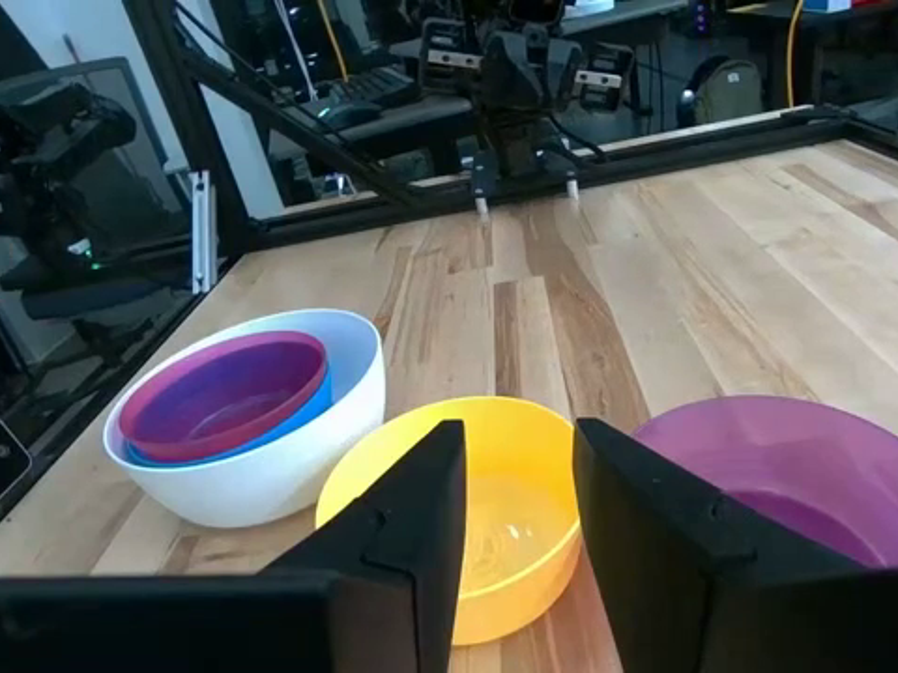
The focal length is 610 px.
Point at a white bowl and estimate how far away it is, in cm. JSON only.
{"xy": [247, 488], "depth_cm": 29.6}
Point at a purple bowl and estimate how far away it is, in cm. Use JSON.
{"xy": [805, 460], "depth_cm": 26.3}
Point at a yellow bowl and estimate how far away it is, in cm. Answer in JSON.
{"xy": [522, 511], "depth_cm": 28.7}
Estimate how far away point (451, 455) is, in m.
0.088
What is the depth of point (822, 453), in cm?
25.7
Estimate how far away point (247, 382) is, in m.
0.398
